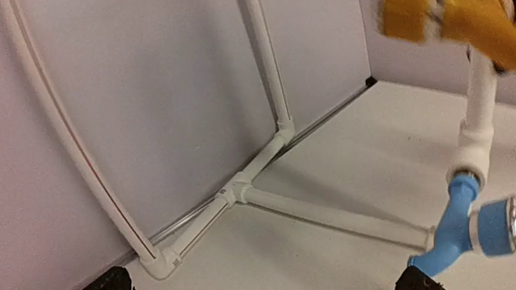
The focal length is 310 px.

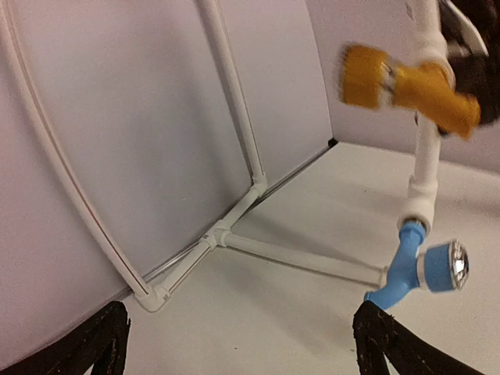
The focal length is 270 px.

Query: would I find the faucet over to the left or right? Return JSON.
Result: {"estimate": "right"}
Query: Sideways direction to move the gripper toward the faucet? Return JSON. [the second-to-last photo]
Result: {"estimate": "right"}
